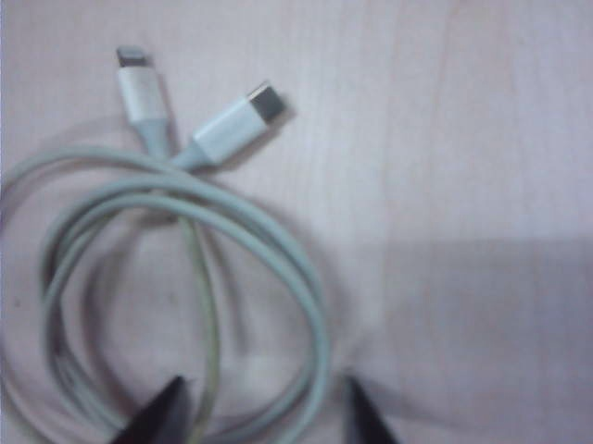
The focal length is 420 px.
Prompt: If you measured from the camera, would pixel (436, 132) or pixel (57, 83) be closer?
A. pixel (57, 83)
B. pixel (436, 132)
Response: B. pixel (436, 132)

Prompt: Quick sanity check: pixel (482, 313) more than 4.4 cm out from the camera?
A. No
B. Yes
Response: B. Yes

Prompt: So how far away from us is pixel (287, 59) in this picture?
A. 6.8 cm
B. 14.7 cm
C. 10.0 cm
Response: C. 10.0 cm

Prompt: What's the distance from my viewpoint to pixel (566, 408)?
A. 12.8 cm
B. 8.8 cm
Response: B. 8.8 cm

